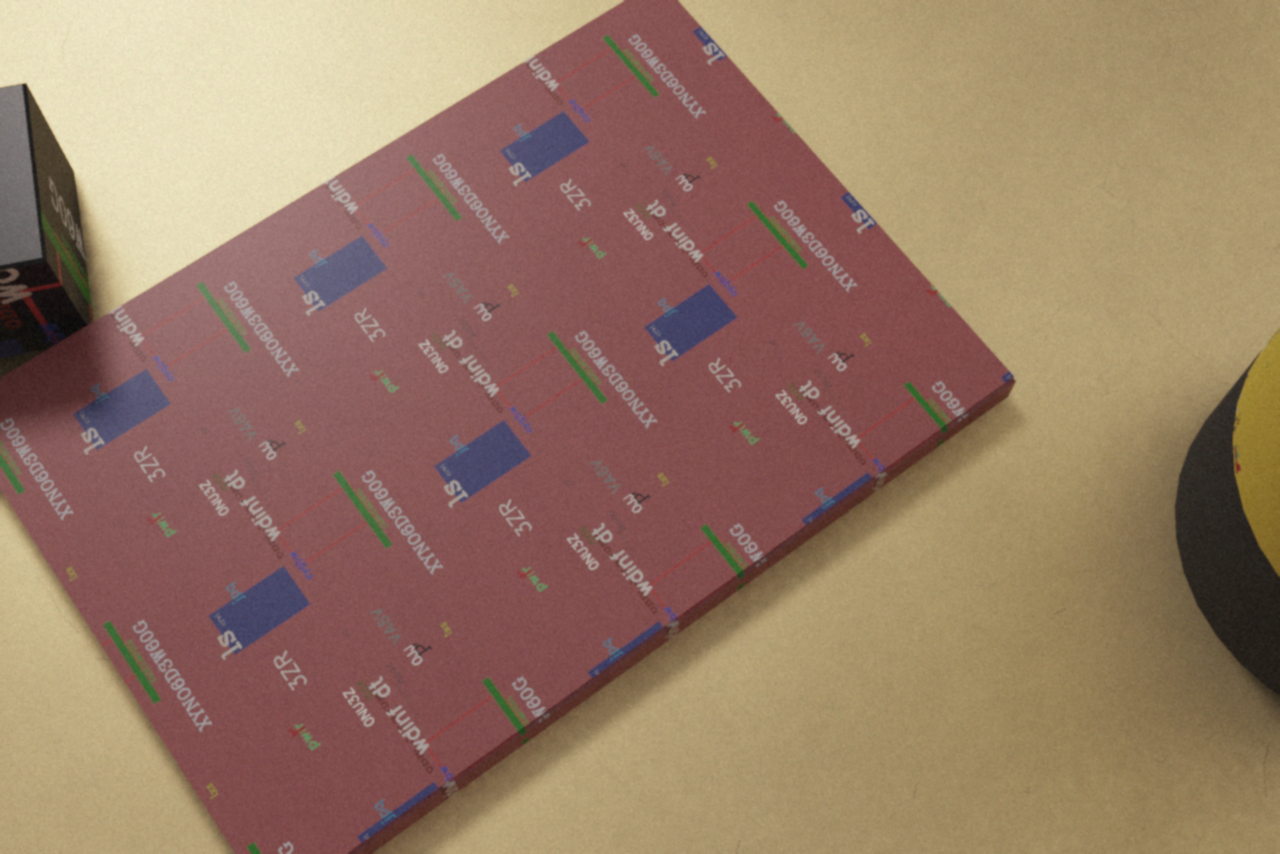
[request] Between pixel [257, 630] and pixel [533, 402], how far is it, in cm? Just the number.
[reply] 7.6
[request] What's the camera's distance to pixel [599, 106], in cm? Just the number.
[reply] 41.8
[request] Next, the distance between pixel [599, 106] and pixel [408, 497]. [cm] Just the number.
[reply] 10.6
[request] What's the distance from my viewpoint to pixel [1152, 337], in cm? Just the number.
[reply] 40.8
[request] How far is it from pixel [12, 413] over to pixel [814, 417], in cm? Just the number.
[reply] 17.5
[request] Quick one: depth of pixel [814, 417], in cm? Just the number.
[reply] 38.9
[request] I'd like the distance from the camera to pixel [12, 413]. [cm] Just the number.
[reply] 38.6
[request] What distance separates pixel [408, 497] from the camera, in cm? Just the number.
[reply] 38.0
